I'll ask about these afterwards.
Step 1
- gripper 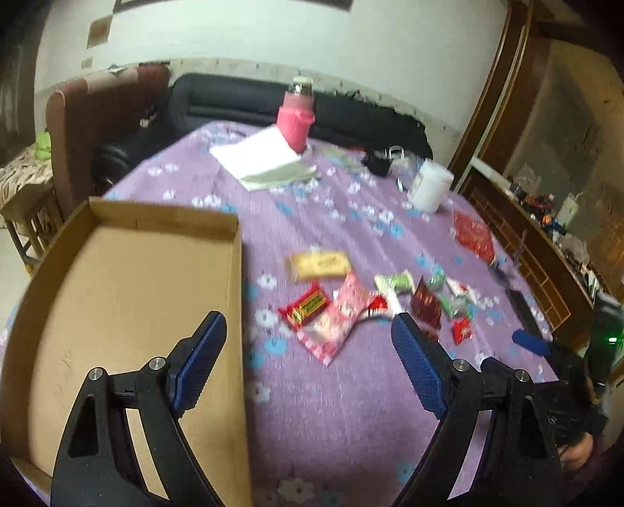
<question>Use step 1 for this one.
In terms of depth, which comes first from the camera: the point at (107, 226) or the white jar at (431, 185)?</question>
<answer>The point at (107, 226).</answer>
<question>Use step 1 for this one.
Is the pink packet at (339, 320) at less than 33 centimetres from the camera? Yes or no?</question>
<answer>Yes.</answer>
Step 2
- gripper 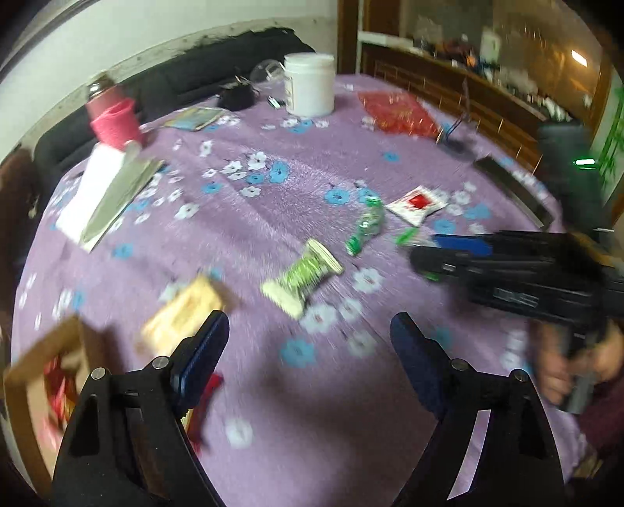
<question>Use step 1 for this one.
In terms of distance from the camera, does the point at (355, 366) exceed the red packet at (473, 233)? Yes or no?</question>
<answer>No.</answer>
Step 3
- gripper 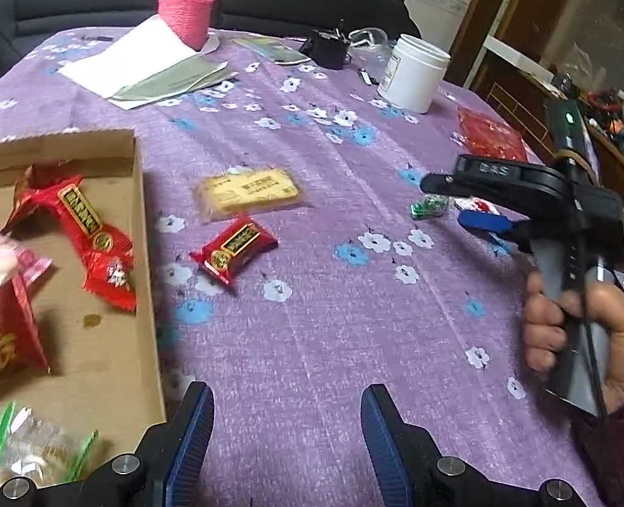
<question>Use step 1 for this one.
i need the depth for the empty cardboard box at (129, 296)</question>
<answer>17.9 centimetres.</answer>
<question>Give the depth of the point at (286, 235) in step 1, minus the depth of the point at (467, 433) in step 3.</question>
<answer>11.2 centimetres.</answer>
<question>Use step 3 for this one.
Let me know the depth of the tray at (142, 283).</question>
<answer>17.8 centimetres.</answer>
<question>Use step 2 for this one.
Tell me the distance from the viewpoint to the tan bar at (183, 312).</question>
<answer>15.8 centimetres.</answer>
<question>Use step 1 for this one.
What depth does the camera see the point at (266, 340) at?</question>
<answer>20.3 centimetres.</answer>
